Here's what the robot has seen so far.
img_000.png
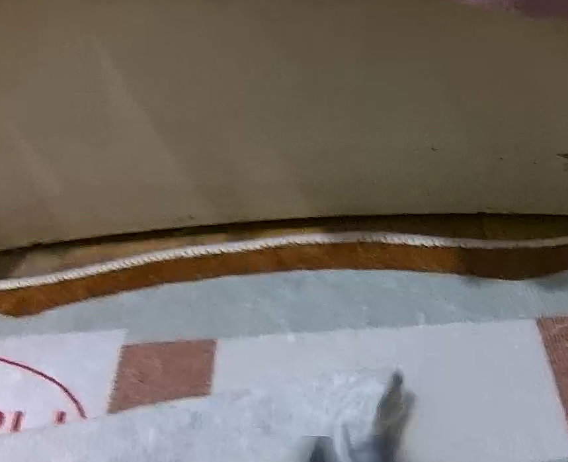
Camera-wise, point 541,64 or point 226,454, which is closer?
Point 226,454.
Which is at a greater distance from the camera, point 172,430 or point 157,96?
Point 157,96.
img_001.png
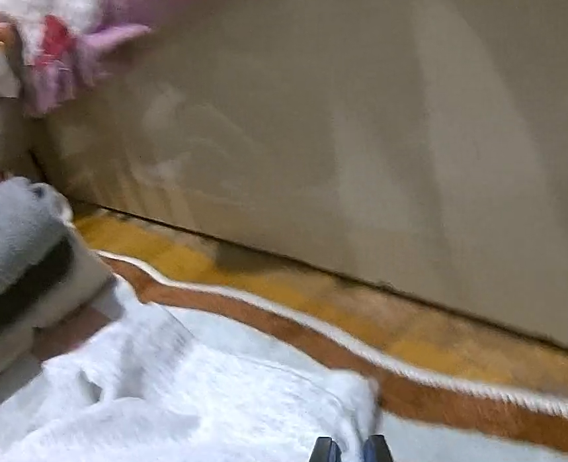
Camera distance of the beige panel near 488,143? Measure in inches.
7.0 inches.
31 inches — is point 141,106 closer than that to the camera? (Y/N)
Y.
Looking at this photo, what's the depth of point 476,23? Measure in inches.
6.1 inches.
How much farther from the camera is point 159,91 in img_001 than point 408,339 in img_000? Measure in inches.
7.3 inches.
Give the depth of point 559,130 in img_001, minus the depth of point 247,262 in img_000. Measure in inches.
-2.4 inches.
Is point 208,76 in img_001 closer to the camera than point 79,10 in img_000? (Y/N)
N.
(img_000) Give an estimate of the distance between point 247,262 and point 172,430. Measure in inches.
3.6 inches.
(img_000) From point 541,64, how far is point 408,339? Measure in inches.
5.2 inches.
